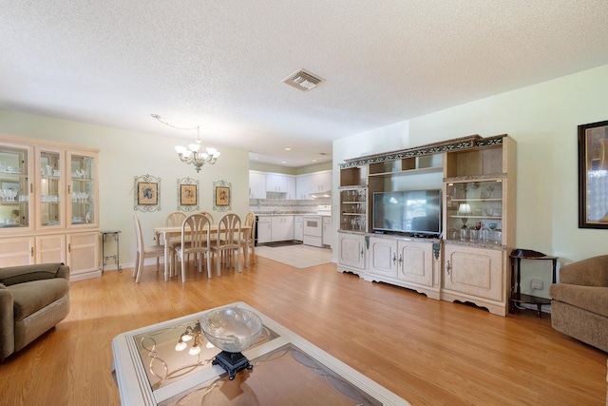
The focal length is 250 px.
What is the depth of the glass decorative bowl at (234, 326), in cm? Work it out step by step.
Opposite edges: (200, 328), (262, 328)
Actual size ≈ 37.0 cm
Apparent size = 262 - 200 = 62 px
Depth = focal length * actual size / apparent size = 250 * 37.0 / 62 = 149.2 cm
